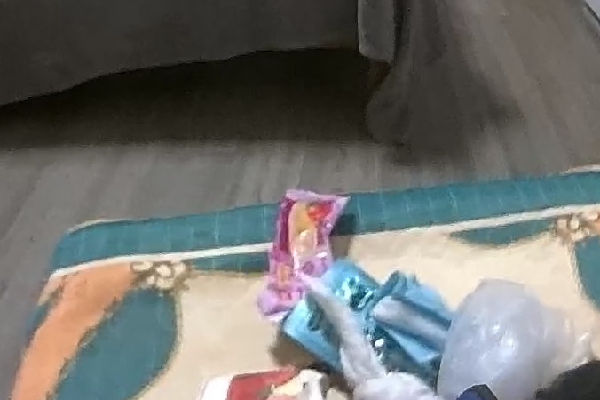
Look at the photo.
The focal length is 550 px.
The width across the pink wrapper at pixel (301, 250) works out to 4.3 cm.
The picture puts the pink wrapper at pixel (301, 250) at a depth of 37.9 cm.
